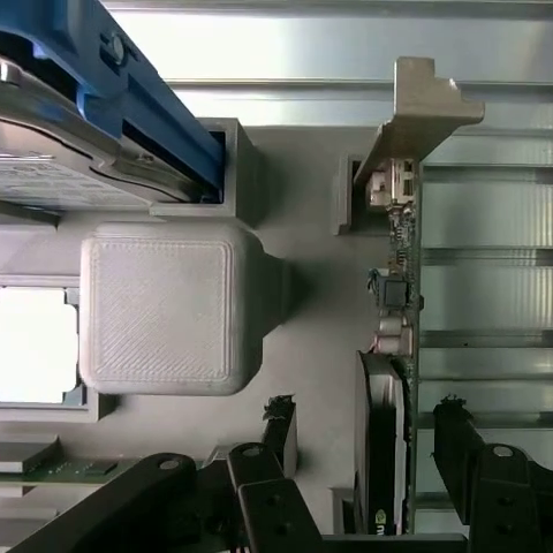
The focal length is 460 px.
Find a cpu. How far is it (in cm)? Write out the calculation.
Position in the image: (20, 345)
Edges: (31, 287), (31, 407)
Size in the image = 407 − 287 = 120 px
Physical size ≈ 5.4 cm
Depth = focal length × physical size / size in the image = 460 × 5.4 / 120 = 20.7 cm
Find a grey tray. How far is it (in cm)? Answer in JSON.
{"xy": [309, 288], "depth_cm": 21.4}
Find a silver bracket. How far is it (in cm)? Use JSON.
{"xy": [419, 110], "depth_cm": 9.3}
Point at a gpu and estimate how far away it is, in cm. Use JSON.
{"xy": [403, 288], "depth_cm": 14.0}
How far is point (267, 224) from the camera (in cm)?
21.4
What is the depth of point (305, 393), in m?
0.21
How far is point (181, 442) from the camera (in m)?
0.21
